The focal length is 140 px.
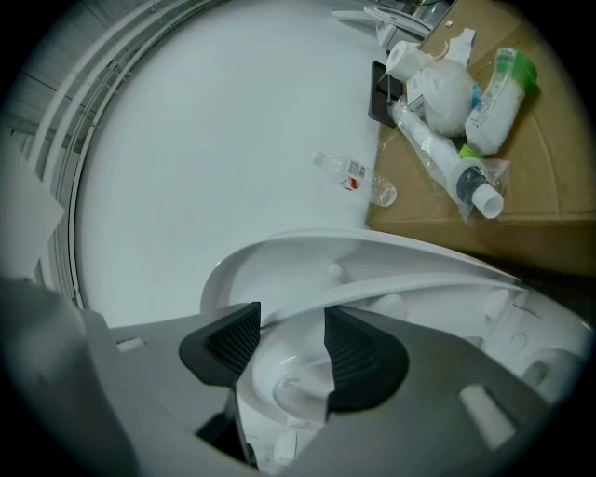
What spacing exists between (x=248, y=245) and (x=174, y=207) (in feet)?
1.520

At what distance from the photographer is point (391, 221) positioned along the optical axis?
297 millimetres

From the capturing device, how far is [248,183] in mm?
398

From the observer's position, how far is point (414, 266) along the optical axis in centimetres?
13.0

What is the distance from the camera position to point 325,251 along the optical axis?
14.8 cm

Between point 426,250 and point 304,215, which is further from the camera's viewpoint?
point 304,215

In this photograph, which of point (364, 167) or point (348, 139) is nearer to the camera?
point (364, 167)

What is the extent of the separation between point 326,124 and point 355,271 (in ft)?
1.526

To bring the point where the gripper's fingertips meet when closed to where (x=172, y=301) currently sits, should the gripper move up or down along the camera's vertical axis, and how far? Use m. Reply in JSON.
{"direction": "down", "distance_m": 0.208}

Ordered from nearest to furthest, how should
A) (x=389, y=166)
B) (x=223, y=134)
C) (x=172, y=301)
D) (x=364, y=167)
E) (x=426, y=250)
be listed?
(x=426, y=250)
(x=364, y=167)
(x=389, y=166)
(x=223, y=134)
(x=172, y=301)

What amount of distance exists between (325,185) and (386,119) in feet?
0.925

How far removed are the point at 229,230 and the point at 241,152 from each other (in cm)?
24.9

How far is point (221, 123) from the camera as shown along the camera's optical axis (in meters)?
0.377

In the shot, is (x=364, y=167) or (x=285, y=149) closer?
(x=364, y=167)

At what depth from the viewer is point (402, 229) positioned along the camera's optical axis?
0.879 feet

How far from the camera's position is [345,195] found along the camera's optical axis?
40.5 cm

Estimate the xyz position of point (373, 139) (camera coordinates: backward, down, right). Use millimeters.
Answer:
(-388, -331, 270)

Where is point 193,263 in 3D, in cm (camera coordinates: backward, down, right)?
(-41.6, 9.2, -34.7)

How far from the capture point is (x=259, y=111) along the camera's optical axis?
376mm

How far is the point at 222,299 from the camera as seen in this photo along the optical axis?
0.193 meters

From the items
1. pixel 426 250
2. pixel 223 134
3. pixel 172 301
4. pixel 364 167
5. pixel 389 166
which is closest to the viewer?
pixel 426 250

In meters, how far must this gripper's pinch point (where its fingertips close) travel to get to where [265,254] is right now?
0.077

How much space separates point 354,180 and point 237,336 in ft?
1.049

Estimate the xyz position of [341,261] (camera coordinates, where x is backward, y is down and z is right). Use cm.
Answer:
(-15.4, 2.9, 5.3)

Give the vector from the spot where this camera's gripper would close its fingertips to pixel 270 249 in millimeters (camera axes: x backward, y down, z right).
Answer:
(-58, -38, -22)

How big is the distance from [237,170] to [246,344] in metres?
0.443

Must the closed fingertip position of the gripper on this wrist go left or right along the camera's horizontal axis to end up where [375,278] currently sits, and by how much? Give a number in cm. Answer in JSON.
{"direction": "right", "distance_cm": 10.6}
